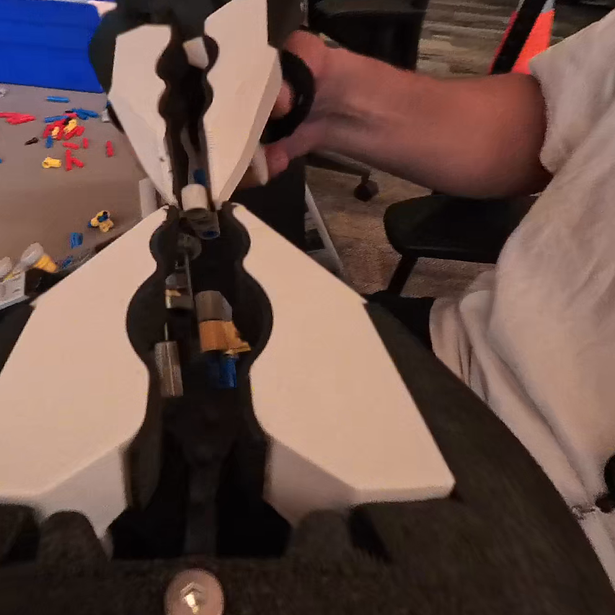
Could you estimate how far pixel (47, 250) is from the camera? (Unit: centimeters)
35.3 cm

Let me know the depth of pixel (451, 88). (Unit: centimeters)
40.1 cm

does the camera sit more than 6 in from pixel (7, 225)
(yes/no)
yes

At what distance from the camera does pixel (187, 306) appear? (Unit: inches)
5.6 in

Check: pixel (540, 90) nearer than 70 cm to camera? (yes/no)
yes

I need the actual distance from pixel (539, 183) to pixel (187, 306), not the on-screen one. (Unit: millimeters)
401 mm

